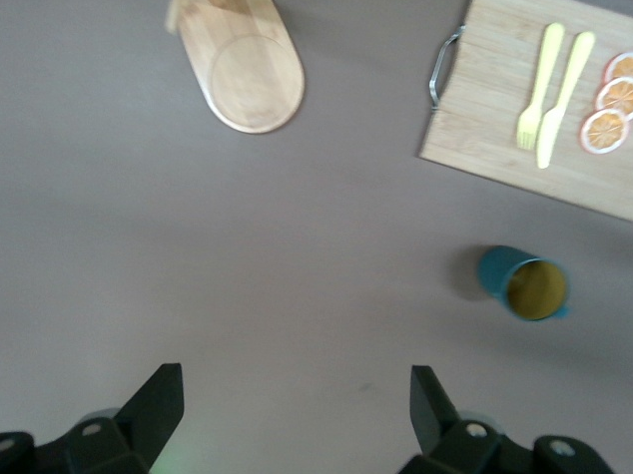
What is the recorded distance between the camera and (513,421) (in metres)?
0.608

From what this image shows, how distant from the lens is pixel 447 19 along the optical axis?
51.3 centimetres

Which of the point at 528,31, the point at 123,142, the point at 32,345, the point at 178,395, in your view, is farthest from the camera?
the point at 32,345

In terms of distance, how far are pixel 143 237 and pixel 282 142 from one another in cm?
25.4

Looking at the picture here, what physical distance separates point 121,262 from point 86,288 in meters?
0.073

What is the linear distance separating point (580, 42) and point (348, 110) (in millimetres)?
305

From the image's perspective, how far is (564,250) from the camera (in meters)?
0.559

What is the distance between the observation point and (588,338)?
580 millimetres

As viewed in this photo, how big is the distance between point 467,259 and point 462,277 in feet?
0.092

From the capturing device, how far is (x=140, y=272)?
59.2 cm

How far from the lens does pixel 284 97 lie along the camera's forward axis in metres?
0.531

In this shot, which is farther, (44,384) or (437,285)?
(44,384)

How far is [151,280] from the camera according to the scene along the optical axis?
59.3 cm

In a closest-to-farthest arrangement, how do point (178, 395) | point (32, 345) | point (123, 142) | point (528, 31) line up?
point (178, 395), point (528, 31), point (123, 142), point (32, 345)

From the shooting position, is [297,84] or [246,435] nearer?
[297,84]

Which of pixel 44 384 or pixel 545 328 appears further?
pixel 44 384

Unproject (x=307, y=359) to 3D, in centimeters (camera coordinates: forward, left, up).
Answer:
(60.5, 1.5, -19.3)

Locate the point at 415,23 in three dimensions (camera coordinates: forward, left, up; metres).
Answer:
(0.516, -0.133, 0.286)

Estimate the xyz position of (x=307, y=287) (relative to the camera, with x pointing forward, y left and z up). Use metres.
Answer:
(0.585, 0.014, -0.077)

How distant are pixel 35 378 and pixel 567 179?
2.856ft

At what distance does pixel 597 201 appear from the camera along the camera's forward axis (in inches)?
20.89

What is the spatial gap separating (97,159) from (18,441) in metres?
0.548

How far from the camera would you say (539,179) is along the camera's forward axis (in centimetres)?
52.7
